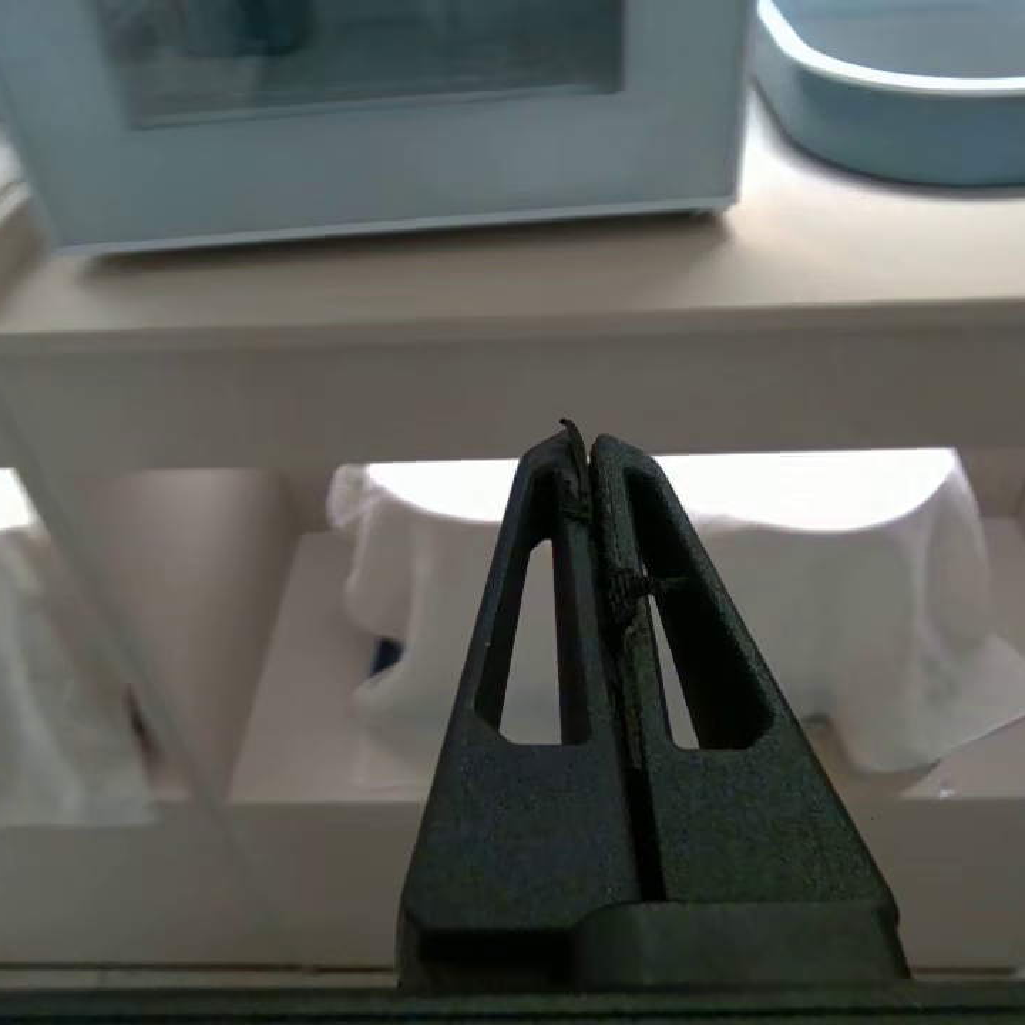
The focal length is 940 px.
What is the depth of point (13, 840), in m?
0.898
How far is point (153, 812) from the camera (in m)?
0.846
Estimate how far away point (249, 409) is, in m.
0.521
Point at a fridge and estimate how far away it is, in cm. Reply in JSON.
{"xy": [395, 171], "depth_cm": 49.4}
